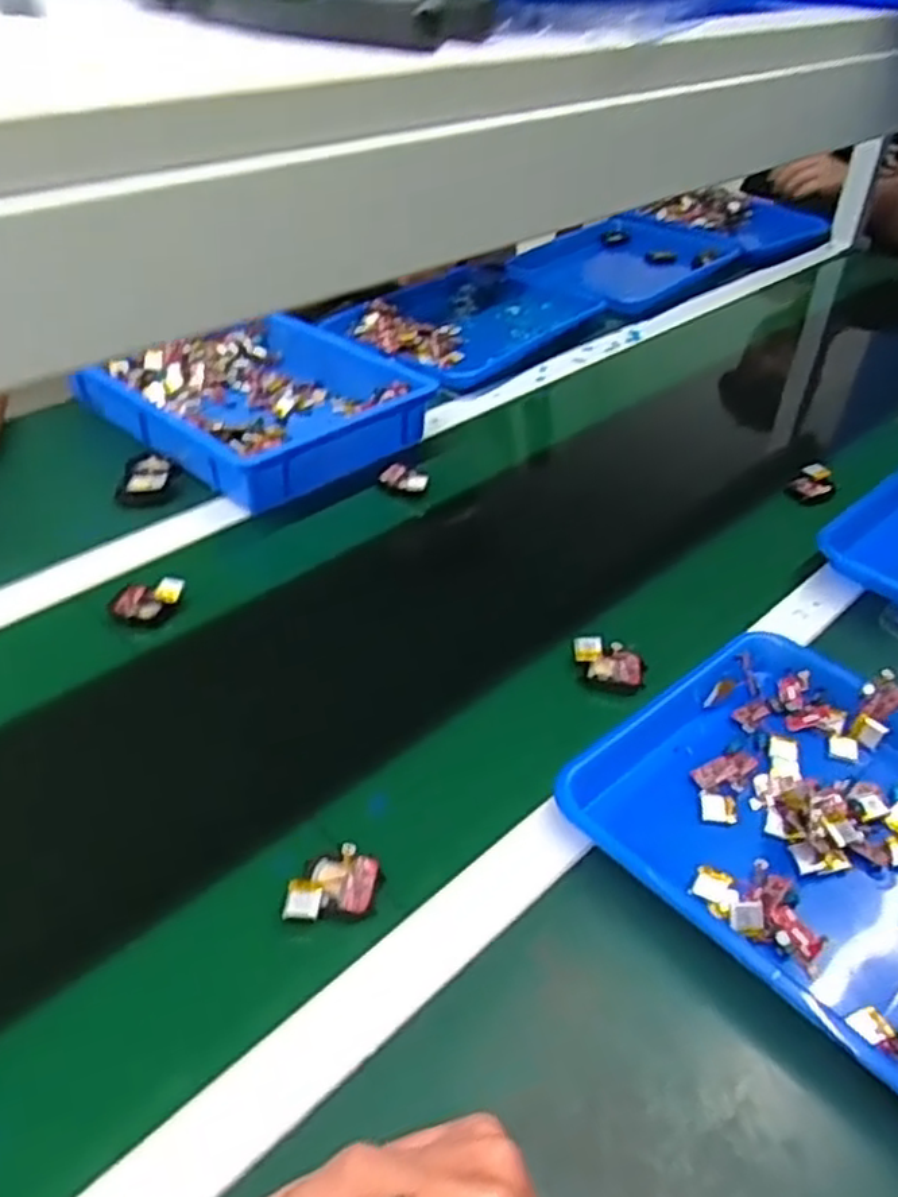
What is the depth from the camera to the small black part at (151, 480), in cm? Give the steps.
Edges: (116, 489), (175, 488)
Real span parallel to the image plane ≈ 5.7 cm
Apparent span = √((175 − 116)² + (489 − 488)²) = 59 px
Focal length ≈ 900 px
Distance = focal length × real span / apparent span = 900 × 5.7 / 59 = 86.9 cm
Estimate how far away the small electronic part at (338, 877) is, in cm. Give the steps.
Edges: (289, 882), (382, 882)
Real span parallel to the image plane ≈ 5.4 cm
Apparent span = 382 − 289 = 93 px
Distance = focal length × real span / apparent span = 900 × 5.4 / 93 = 52.3 cm
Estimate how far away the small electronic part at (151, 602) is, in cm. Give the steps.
Edges: (109, 612), (184, 595)
Real span parallel to the image plane ≈ 6.1 cm
Apparent span = √((184 − 109)² + (612 − 595)²) = 77 px
Distance = focal length × real span / apparent span = 900 × 6.1 / 77 = 71.3 cm
